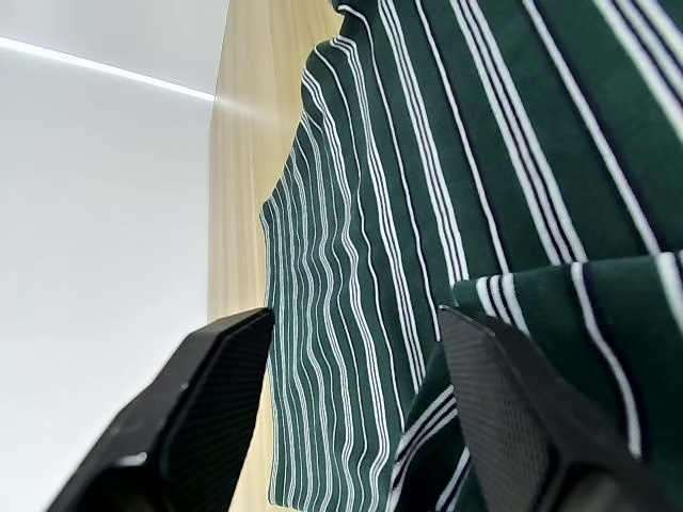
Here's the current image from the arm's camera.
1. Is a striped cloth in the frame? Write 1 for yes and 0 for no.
1
